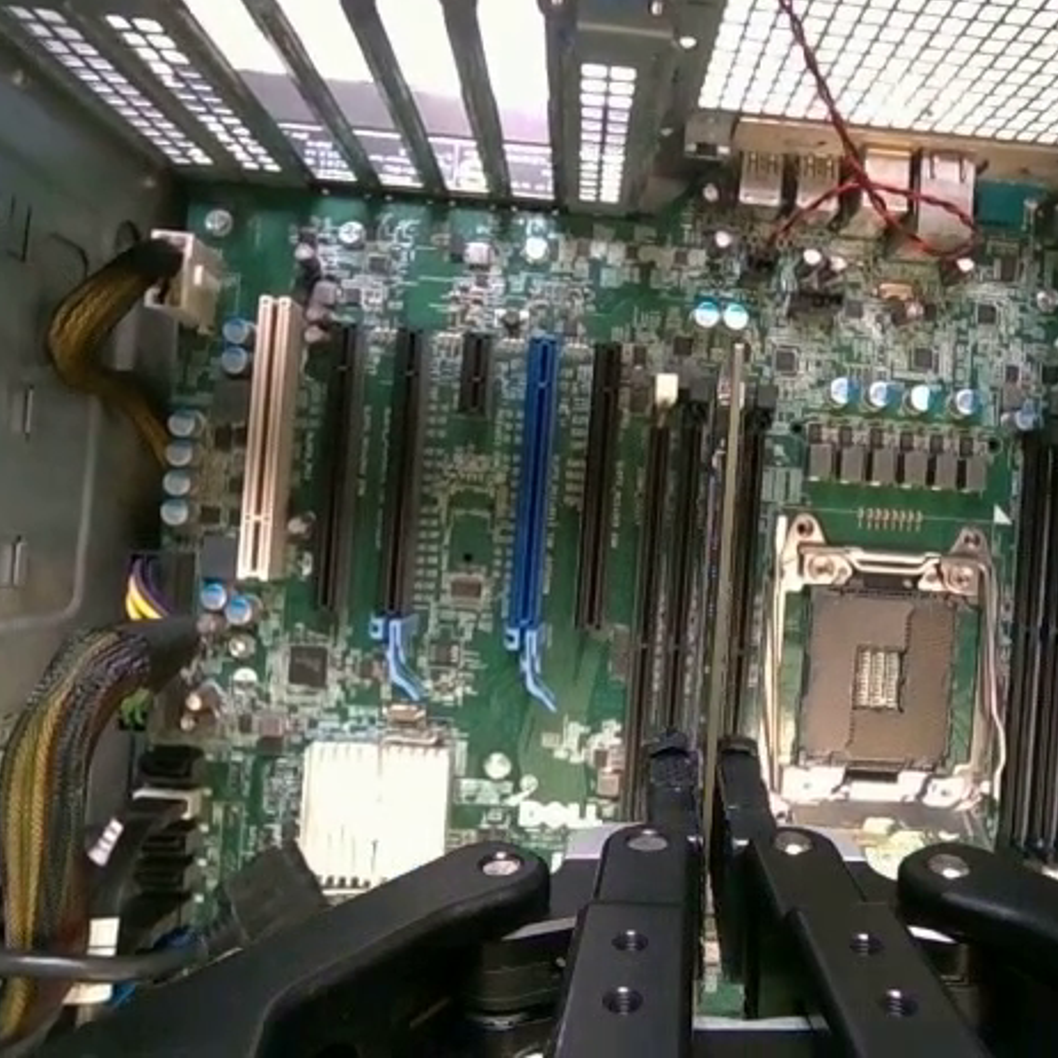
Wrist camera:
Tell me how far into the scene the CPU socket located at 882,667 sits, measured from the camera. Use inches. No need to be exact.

12 inches.

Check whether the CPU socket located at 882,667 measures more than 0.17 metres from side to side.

Nope.

